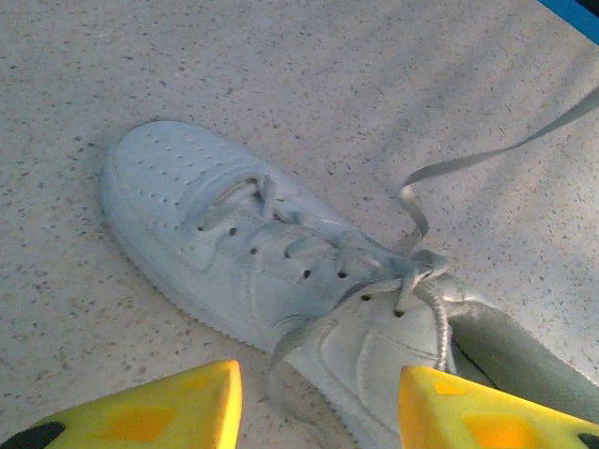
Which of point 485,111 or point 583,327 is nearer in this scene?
point 583,327

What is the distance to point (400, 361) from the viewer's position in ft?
0.468

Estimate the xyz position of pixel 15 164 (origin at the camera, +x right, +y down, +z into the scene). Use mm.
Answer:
(-167, -36, 250)

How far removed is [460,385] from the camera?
0.253ft

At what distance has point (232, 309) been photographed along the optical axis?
0.609 feet

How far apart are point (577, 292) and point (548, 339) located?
0.171 feet

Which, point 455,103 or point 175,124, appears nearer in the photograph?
point 175,124

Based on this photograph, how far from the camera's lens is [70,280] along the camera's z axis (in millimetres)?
227

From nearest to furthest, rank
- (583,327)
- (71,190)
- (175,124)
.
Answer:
(175,124), (71,190), (583,327)

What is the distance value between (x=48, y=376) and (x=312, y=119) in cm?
23.4

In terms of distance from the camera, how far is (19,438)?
0.202ft

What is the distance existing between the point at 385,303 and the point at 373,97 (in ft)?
0.789

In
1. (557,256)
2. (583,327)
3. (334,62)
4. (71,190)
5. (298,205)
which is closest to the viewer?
(298,205)

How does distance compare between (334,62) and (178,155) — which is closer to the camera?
(178,155)

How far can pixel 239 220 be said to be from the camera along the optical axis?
0.610 feet

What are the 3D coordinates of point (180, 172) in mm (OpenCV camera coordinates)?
(-58, -25, 206)

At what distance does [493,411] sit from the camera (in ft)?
0.223

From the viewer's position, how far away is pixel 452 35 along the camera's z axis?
41.3 cm

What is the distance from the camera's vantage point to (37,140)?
0.260 metres

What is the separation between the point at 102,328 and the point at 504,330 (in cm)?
19.6

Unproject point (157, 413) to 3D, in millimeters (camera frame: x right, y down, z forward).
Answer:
(-24, 33, 72)

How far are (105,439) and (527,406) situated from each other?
6.8 centimetres

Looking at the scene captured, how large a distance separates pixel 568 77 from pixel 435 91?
17.7cm
